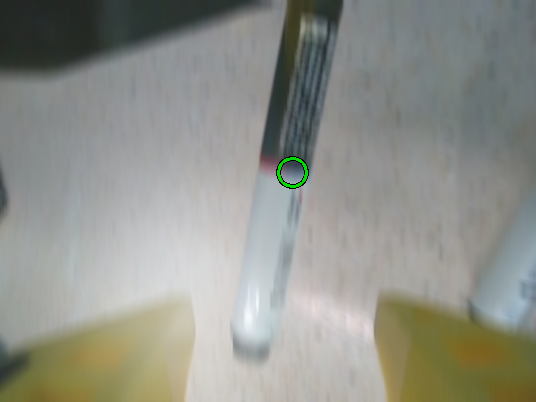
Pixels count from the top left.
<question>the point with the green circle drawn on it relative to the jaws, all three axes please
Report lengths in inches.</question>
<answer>0.1 inches to the right, then 1.0 inches up, then 1.0 inches forward</answer>
